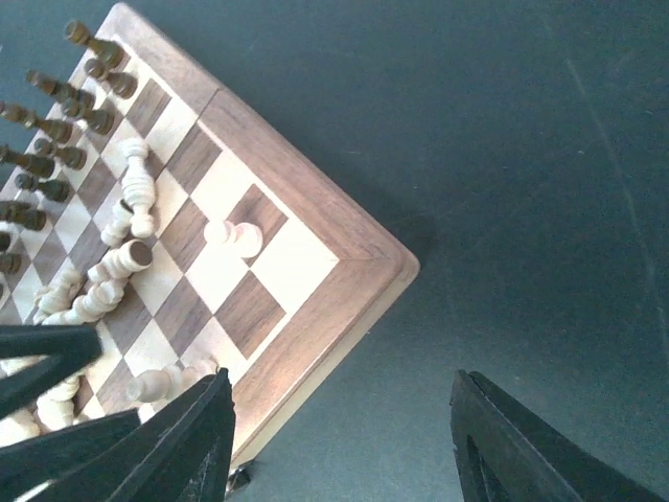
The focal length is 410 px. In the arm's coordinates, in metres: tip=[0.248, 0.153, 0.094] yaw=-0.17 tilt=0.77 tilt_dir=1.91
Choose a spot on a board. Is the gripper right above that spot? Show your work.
Board: at (277, 316)
Going straight down, the gripper lands at: (430, 367)
Offset right in the picture ≈ -0.062 m
Offset up in the picture ≈ 0.022 m
Picture right, in the arm's axes = (cos(yaw), sin(yaw)) = (cos(-0.17), sin(-0.17)) = (0.986, -0.169)
Picture up, in the arm's axes = (-sin(yaw), cos(yaw)) = (0.169, 0.986)
Move = offset right × picture right + offset up × picture up = -0.062 × (0.986, -0.169) + 0.022 × (0.169, 0.986) = (-0.057, 0.032) m
Goal = tip + move = (0.248, 0.153) + (-0.057, 0.032) = (0.191, 0.185) m
Length of the move = √((-0.057)² + 0.032²) = 0.065 m
Lined up (within 0.02 m)? 0.065 ≥ 0.02, so no
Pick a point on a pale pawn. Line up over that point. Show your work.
Pale pawn: at (243, 237)
Going straight down, the gripper lands at: (430, 367)
Offset right in the picture ≈ -0.073 m
Offset up in the picture ≈ 0.057 m
Picture right, in the arm's axes = (cos(yaw), sin(yaw)) = (cos(-0.17), sin(-0.17)) = (0.986, -0.169)
Picture up, in the arm's axes = (-sin(yaw), cos(yaw)) = (0.169, 0.986)
Move = offset right × picture right + offset up × picture up = -0.073 × (0.986, -0.169) + 0.057 × (0.169, 0.986) = (-0.062, 0.069) m
Goal = tip + move = (0.248, 0.153) + (-0.062, 0.069) = (0.186, 0.222) m
Length of the move = √((-0.062)² + 0.069²) = 0.093 m
Lined up to begin with (within 0.02 m)? 0.093 ≥ 0.02, so no
